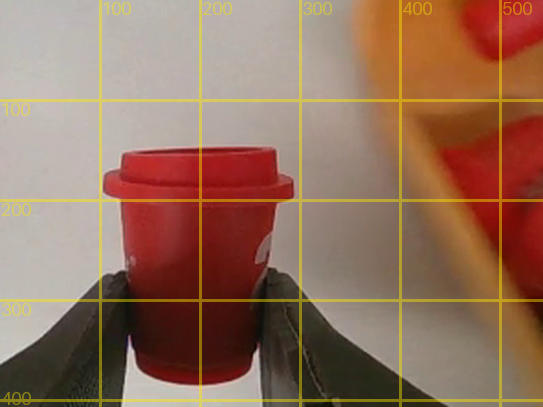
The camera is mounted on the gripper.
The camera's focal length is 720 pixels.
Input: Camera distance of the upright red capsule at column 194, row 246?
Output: around 125 mm
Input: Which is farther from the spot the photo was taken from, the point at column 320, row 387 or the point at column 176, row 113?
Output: the point at column 176, row 113
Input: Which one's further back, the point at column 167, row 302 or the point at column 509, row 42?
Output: the point at column 509, row 42
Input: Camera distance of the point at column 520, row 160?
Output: around 239 mm
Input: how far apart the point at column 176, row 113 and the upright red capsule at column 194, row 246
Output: around 161 mm
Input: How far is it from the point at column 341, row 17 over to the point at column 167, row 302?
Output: around 189 mm
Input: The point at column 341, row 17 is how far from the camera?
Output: around 288 mm
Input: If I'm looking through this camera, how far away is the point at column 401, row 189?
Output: around 269 mm
